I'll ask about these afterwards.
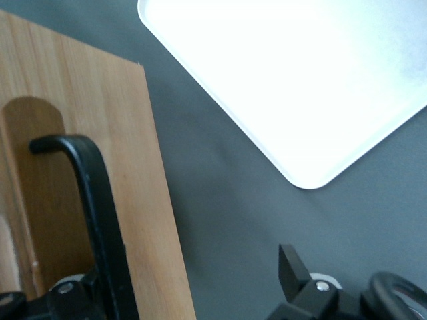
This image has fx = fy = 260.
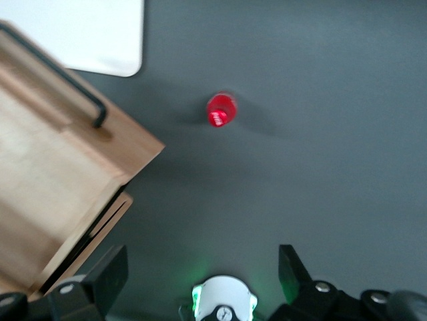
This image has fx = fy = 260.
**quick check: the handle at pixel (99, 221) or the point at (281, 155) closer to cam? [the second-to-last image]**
handle at pixel (99, 221)

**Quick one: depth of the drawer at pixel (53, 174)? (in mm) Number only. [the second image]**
388

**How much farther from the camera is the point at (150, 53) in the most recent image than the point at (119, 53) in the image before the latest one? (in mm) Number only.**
116

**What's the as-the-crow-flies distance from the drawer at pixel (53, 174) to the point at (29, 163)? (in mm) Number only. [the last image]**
40

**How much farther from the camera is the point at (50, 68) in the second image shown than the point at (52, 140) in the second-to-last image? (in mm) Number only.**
195

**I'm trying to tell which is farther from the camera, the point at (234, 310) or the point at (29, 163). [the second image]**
point at (234, 310)

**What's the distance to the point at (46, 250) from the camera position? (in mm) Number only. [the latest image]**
427

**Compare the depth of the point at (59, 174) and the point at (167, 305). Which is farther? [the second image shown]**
point at (167, 305)

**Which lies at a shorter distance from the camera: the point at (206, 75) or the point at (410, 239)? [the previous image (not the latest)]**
point at (410, 239)

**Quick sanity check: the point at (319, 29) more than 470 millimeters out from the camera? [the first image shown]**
No

